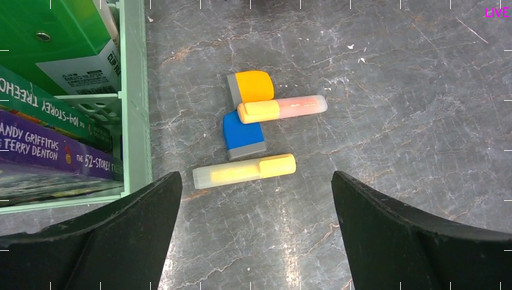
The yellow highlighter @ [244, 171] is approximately 2.4 cm in width.
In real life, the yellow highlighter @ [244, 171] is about 11.6 cm long.
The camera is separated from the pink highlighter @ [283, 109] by 29.9 cm.
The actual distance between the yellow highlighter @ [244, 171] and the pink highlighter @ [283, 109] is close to 8.3 cm.
